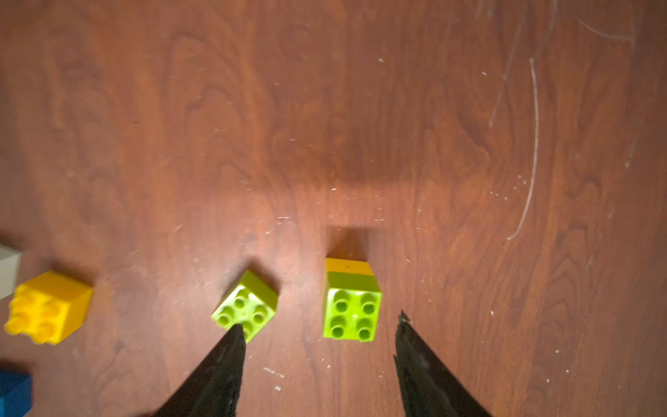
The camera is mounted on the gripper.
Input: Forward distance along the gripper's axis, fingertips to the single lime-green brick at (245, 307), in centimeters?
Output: Approximately 4.5 cm.
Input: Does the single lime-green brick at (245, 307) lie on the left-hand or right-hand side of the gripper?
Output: It's left for the single lime-green brick at (245, 307).
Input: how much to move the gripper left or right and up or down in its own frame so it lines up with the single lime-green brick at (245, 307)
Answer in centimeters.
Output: Go 5.3 cm to the left and 3.4 cm down.
